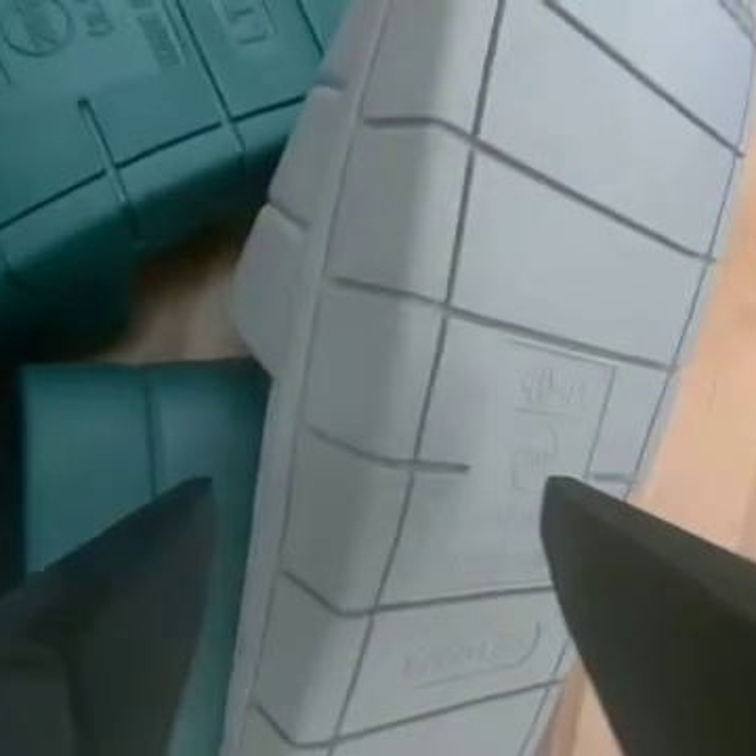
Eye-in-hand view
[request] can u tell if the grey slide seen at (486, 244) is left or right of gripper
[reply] right
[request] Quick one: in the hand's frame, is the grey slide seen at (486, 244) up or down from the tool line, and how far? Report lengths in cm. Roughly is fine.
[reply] 4 cm up
